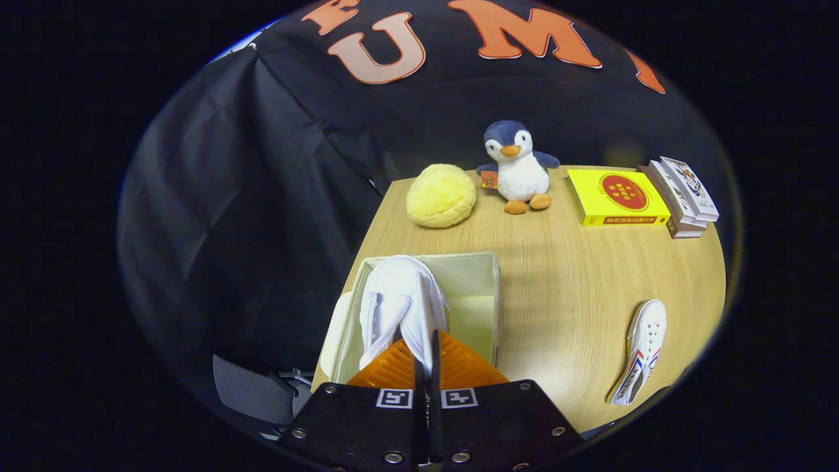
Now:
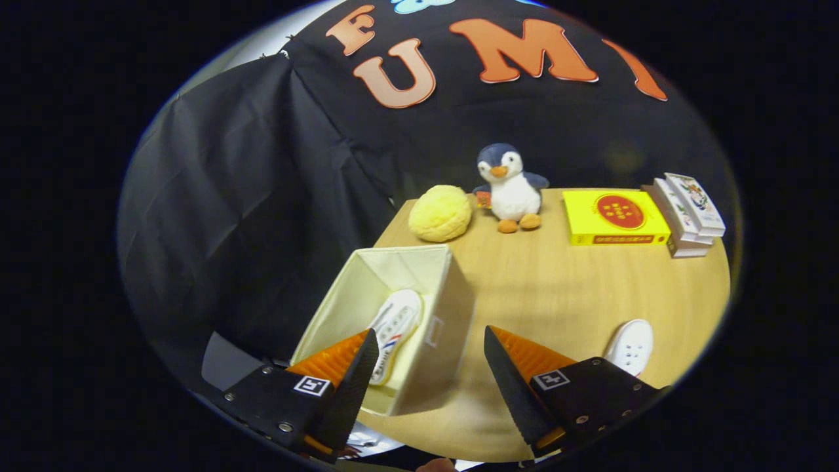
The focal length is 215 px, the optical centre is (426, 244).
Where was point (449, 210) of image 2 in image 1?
[456, 194]
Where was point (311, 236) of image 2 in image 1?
[290, 232]
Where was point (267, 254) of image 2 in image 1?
[246, 259]
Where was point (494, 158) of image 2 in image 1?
[506, 137]
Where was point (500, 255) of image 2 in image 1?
[515, 240]
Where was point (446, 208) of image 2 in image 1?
[452, 191]
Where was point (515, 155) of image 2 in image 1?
[526, 133]
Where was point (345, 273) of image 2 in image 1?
[359, 283]
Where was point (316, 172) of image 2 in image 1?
[287, 160]
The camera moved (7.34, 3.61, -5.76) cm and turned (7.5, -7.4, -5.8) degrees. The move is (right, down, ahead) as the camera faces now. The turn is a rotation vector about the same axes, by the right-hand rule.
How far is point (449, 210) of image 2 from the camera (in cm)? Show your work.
In image 1: (456, 194)
Lens distortion: too large to triangulate
Estimated depth ≈ 48.4 cm
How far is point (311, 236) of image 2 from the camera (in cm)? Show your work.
In image 1: (290, 232)
Lens distortion: too large to triangulate
Estimated depth ≈ 89.0 cm
